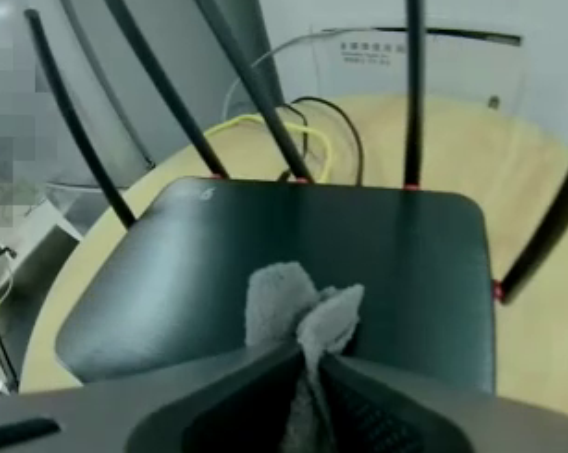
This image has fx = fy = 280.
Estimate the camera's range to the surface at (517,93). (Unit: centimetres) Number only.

25.9

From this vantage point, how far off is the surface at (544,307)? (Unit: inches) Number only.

5.3

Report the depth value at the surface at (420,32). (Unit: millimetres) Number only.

107

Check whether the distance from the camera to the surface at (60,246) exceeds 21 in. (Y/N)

Y

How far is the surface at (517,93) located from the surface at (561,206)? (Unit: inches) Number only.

12.2

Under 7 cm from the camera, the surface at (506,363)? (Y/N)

N

